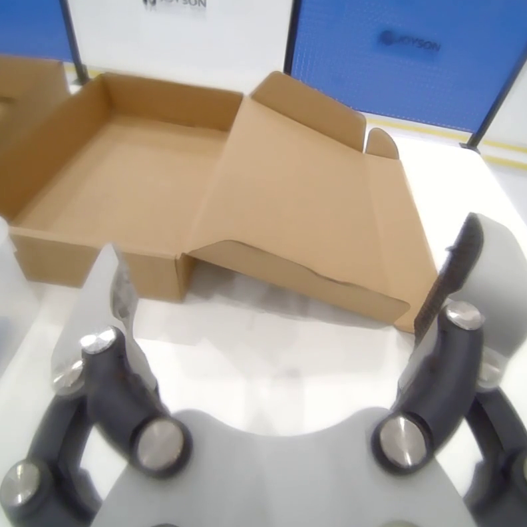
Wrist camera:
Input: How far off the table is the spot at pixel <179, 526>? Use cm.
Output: 20.2cm
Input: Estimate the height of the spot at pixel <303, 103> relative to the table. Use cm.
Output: 6.6cm
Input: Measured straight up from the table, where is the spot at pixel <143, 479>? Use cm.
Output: 19.9cm
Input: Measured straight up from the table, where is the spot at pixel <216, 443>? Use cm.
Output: 20.0cm
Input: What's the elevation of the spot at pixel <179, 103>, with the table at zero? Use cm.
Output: 3.7cm
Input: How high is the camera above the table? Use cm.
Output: 27.2cm
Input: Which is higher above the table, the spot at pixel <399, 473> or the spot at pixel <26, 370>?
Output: The spot at pixel <399, 473>
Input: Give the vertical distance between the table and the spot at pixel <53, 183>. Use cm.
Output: 0.0cm
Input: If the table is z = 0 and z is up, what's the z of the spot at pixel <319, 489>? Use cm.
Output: 20.4cm
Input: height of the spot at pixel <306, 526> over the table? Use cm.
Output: 20.4cm
